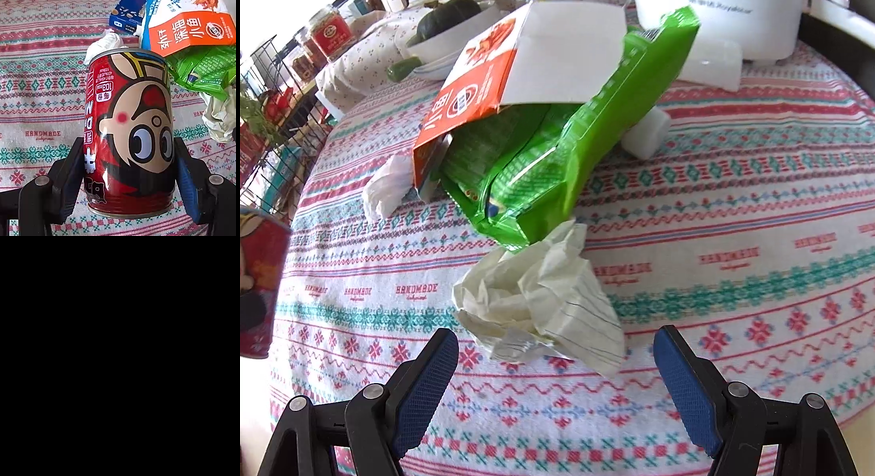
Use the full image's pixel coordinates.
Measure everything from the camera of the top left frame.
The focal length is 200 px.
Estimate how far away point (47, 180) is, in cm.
6.7
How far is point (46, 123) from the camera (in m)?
0.217
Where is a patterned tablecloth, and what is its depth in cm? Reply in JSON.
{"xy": [13, 74], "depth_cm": 23.4}
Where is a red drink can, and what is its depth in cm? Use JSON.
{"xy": [132, 126], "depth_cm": 8.6}
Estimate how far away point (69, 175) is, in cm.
7.3
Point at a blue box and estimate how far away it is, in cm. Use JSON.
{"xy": [132, 6], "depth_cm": 31.8}
